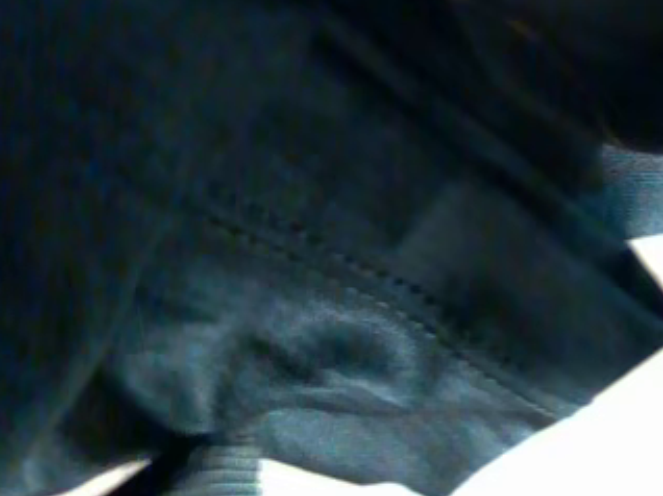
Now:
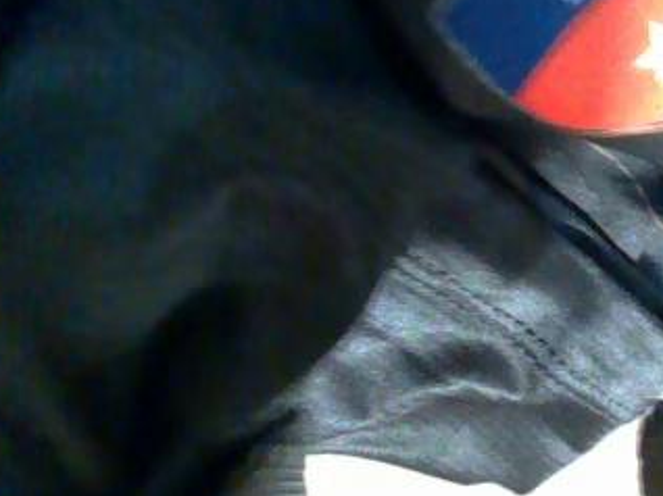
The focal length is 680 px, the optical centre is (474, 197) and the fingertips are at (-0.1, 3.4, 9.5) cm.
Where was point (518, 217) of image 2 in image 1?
[406, 144]
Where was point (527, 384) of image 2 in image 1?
[429, 371]
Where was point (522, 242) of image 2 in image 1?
[410, 179]
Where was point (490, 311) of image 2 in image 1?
[372, 277]
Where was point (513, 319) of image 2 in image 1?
[405, 286]
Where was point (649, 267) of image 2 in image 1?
[598, 201]
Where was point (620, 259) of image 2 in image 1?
[554, 195]
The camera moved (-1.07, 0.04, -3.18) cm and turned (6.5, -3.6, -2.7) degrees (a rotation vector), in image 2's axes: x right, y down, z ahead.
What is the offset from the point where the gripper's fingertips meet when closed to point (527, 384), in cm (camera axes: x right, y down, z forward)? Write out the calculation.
Match in image 1: (429, 371)
Lens distortion: small
Without the rotation = (429, 371) rotated by (-6.5, 3.6, 2.7) degrees = (461, 454)
Parallax in y = 454 - 384 = 70 px
Pixels from centre = 454 - 197 = 257 px
Depth = (focal length · move down - pixels from centre · move ahead) / parallax = (680 · 0.04 - 257 · (-3.18)) / 70 = (27.2 - (-817.26)) / 70 = 844.46 / 70 = 12.1 cm
Right of the camera = (x - centre x) · depth / focal length = (527 - 474) · 12.1 / 680 = 0.9 cm
Down from the camera = (y - centre y) · depth / focal length = (384 - 197) · 12.1 / 680 = 3.3 cm
Offset = (right, down, depth) - fingertips = (0.9, 3.3, 12.1) - (-0.1, 3.4, 9.5) = (1.0, -0.1, 2.6) cm
Would the fingertips close on that exact spot? no
